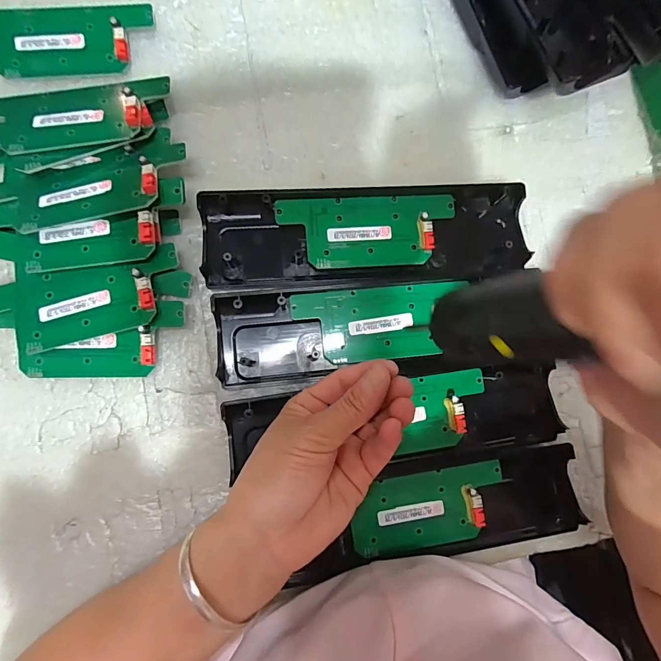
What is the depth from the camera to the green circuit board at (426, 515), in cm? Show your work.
Opposite edges: (358, 507), (502, 480)
Physical size across the view ≈ 10.7 cm
Size in pixels = √((502 − 358)² + (507 − 480)²) = 147 px
Focal length ≈ 390 px
Distance from the camera = focal length × physical size / size in pixels = 390 × 10.7 / 147 = 28.4 cm
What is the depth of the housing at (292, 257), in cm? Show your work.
Opposite edges: (203, 242), (522, 229)
Physical size across the view ≈ 24.2 cm
Size in pixels = √((522 − 203)² + (242 − 229)²) = 319 px
Distance from the camera = focal length × physical size / size in pixels = 390 × 24.2 / 319 = 29.6 cm
